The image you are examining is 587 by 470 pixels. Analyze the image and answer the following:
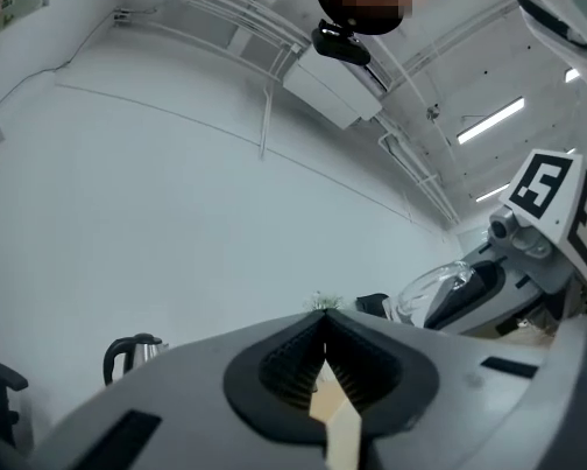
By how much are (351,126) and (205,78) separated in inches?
78.04

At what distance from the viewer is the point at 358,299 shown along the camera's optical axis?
3.739ft

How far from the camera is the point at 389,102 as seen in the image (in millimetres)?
1934

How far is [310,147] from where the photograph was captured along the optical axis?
4.923 feet

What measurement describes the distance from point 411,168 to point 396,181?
0.544 metres

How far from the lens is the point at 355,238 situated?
4.558 feet

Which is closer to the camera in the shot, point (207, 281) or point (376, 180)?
point (207, 281)

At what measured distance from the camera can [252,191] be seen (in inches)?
39.11

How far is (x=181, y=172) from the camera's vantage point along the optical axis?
79.4cm

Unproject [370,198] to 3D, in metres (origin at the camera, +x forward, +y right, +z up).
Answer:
(1.820, 0.864, 0.406)

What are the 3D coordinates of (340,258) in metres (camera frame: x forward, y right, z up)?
(1.207, 0.331, -0.168)

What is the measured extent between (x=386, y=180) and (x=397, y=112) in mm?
1129

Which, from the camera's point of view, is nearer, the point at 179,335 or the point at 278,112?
the point at 179,335

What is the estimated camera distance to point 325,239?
1.186m

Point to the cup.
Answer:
(433, 282)

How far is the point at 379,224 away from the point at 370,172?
0.842 meters

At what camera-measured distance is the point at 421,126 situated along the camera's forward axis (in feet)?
7.259

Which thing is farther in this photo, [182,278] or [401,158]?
[401,158]
